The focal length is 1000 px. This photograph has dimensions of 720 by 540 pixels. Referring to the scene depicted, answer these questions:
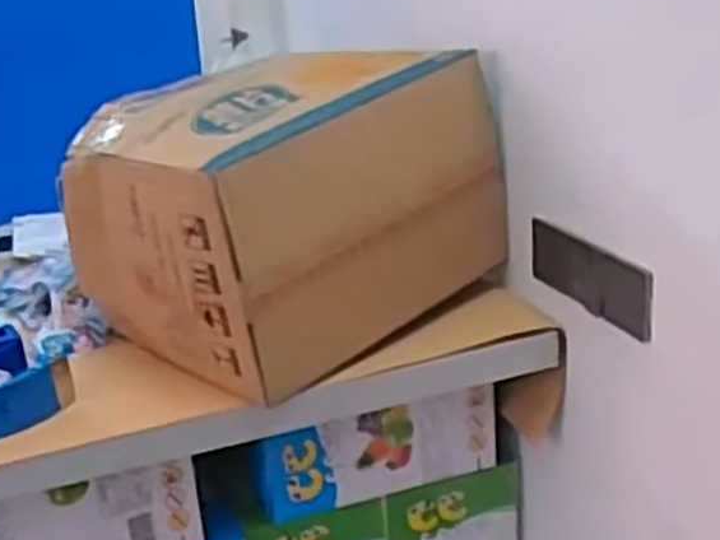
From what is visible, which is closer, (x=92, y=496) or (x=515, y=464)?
(x=92, y=496)

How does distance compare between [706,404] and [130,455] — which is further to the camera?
[130,455]

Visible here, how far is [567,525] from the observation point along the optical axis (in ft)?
4.729

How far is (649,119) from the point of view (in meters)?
1.131

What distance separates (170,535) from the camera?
4.383 ft

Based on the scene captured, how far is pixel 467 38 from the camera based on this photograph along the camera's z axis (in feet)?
4.485

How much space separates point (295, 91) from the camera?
4.041ft

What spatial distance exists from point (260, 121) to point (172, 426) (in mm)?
401

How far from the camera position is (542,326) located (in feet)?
4.482

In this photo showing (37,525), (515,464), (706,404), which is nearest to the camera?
(706,404)

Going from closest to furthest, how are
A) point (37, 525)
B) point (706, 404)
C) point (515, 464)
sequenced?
point (706, 404) < point (37, 525) < point (515, 464)

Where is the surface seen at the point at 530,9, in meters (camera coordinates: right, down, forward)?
(0.209, -0.321, 1.271)

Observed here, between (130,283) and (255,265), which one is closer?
(255,265)

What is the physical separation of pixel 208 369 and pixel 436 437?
0.403 metres

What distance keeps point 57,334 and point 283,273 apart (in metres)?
0.423

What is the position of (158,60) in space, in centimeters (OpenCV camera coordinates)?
(-39.4, -40.9, 195.3)

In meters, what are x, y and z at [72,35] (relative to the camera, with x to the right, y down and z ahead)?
(-0.544, -0.443, 1.877)

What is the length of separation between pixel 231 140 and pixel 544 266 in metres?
0.458

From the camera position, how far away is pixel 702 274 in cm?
108.0

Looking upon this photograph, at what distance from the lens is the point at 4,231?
5.984 feet

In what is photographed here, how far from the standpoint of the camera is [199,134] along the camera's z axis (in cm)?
117.2

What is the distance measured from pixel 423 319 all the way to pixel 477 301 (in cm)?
9.5

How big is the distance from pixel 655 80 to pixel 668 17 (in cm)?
6.7
